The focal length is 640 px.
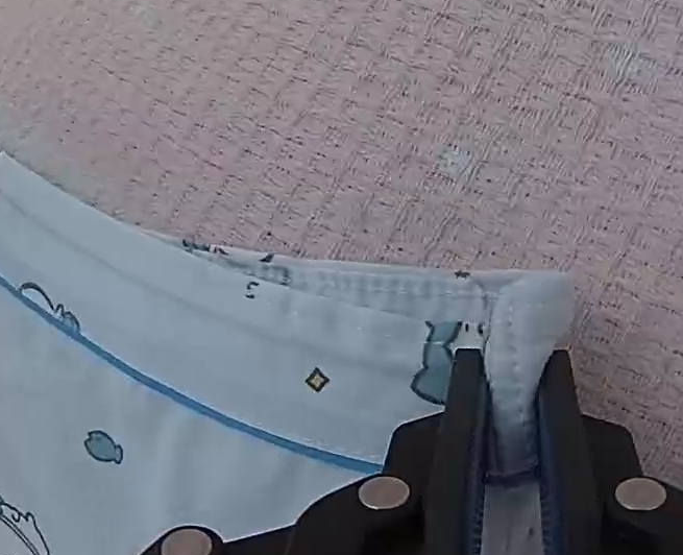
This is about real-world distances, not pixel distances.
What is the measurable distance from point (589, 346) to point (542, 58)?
0.07 m

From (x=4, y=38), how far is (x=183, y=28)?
10.0cm

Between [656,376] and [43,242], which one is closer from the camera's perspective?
[656,376]

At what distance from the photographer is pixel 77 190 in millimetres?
189

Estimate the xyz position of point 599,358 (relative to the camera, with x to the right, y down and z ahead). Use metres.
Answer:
(0.055, 0.018, 0.131)

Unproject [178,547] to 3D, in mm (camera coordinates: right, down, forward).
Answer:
(-22, 34, 76)

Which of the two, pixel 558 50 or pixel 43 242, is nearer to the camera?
pixel 558 50

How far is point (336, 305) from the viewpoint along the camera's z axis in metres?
0.14

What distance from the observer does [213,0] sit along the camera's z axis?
0.19 meters

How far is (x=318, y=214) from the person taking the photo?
0.16 m

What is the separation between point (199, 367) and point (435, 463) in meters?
0.08

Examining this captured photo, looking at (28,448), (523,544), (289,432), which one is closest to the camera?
(523,544)

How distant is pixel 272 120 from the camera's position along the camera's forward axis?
173 mm

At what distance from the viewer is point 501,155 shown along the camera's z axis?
149mm

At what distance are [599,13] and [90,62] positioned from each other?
166 mm

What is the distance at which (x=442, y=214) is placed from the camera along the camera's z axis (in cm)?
15.1

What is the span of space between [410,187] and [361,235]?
1.7 cm

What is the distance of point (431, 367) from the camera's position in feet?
0.42

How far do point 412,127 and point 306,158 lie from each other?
0.03m

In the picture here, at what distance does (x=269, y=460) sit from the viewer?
0.14 meters

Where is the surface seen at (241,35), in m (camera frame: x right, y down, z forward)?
(-0.033, -0.071, 0.184)

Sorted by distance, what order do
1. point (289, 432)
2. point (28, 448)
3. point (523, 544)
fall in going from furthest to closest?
1. point (28, 448)
2. point (289, 432)
3. point (523, 544)
